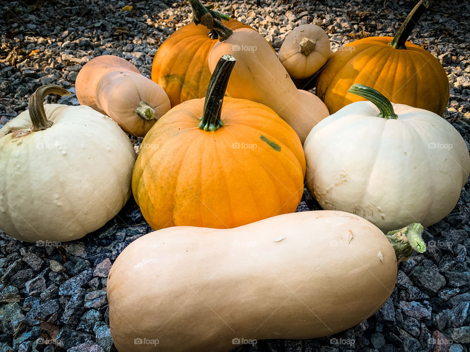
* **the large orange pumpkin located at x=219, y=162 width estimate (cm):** 19.2
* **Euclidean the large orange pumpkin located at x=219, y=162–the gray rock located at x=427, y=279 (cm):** 26.2
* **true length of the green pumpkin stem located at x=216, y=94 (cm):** 8.4
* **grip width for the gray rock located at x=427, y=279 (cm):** 3.7
